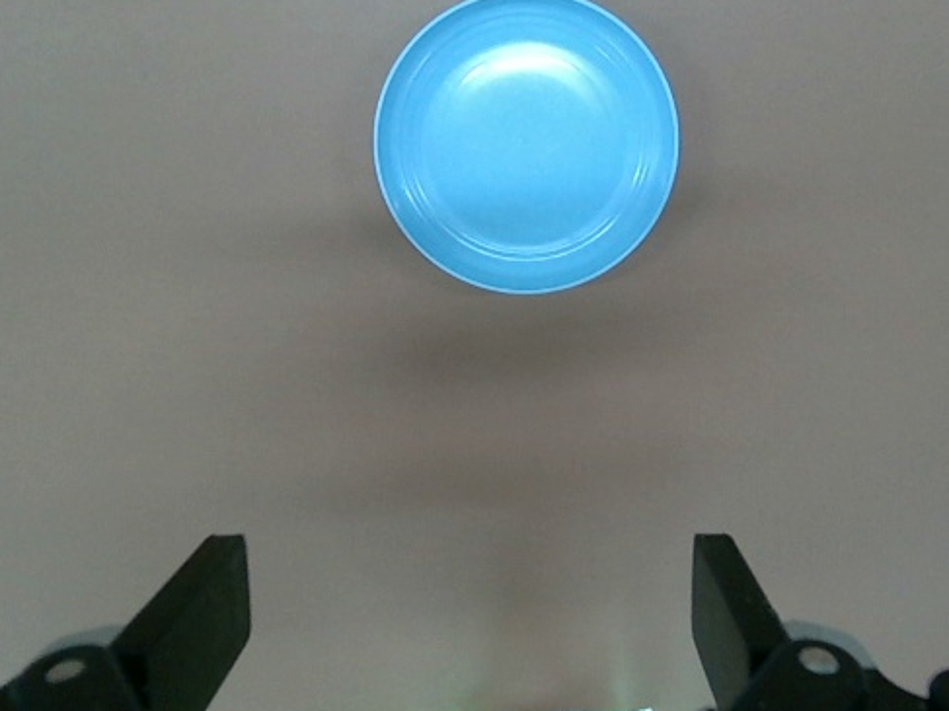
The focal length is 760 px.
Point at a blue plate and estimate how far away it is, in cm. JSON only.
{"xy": [529, 125], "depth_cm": 50.3}
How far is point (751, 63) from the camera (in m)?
0.50
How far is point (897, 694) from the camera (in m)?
0.10
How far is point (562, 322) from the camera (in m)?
0.55
